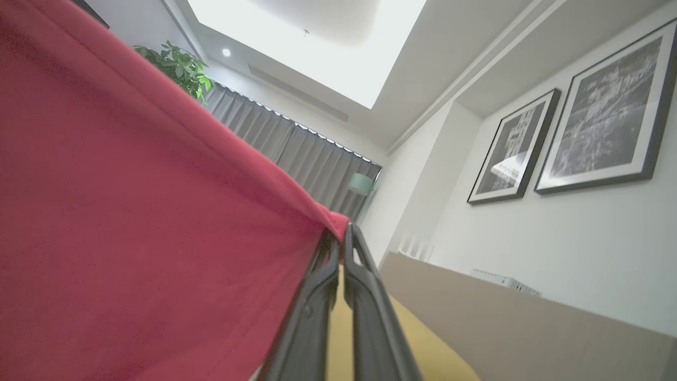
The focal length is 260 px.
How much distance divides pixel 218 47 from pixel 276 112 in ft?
3.607

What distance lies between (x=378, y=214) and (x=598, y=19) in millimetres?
1983

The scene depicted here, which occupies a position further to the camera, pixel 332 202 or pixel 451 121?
pixel 332 202

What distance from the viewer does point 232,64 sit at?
371.7 centimetres

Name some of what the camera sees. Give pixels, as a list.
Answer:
- garment [133,211]

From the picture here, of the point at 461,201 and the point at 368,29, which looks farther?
the point at 368,29

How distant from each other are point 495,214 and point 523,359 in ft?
3.064

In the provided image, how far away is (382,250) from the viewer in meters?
1.935

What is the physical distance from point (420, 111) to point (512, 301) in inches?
95.44

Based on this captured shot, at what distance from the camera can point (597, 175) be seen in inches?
33.57

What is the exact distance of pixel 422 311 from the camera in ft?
3.477

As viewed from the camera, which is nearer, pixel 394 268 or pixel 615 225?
pixel 615 225

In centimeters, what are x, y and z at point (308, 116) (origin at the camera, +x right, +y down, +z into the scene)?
(-44.5, -140.5, 383.1)

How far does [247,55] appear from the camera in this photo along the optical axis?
3.319 meters

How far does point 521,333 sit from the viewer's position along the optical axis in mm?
596

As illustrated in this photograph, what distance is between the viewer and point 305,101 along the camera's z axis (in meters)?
3.771

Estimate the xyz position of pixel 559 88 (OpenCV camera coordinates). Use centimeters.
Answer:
(113.3, -63.2, 129.1)

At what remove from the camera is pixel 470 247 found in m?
1.409
